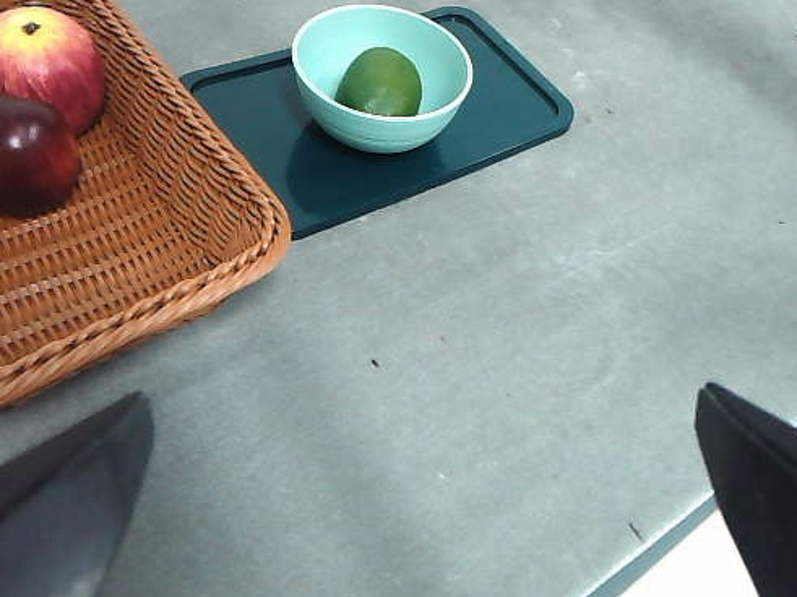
<question>To put the teal bowl at <338, 34> at the dark tray at <330, 182>, which way in the frame must it move? Answer with up or down.</question>
<answer>Down</answer>
<question>In this photo, is the gripper on the right or the left side of the dark tray at <330, 182>?</question>
<answer>Right</answer>
<question>As pictured, are the gripper fingers to the left or the right of the teal bowl at <338, 34>?</question>
<answer>Right</answer>
